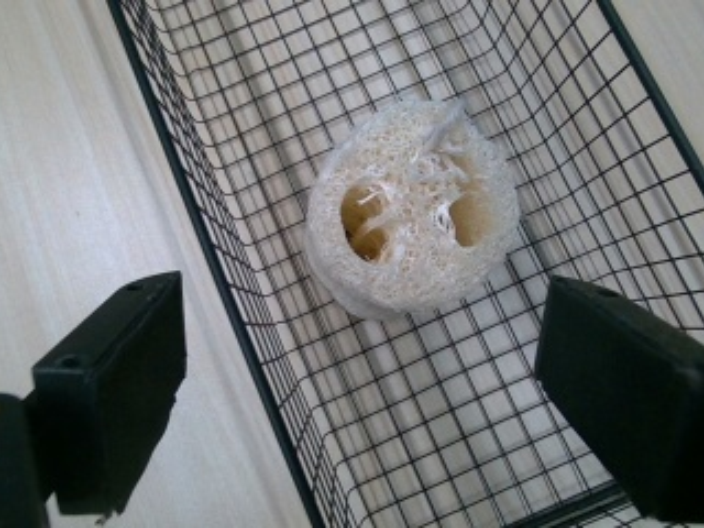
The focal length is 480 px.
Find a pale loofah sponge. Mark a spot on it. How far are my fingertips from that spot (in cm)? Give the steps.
Where the fingertips would meet: pixel (351, 291), depth: about 11.2 cm
Pale loofah sponge: pixel (412, 203), depth: about 14.1 cm
Ahead = object depth - fingertip depth = 14.1 - 11.2 = 2.9 cm
Right of the fingertips: about 2.0 cm
Down from the fingertips: about -2.4 cm
Distance = sqrt(ahead^2 + right^2 + down^2) = sqrt(2.9^2 + 2.0^2 + (-2.4)^2) = 4.3 cm
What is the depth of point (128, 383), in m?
0.073
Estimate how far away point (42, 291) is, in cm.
22.9
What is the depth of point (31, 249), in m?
0.232
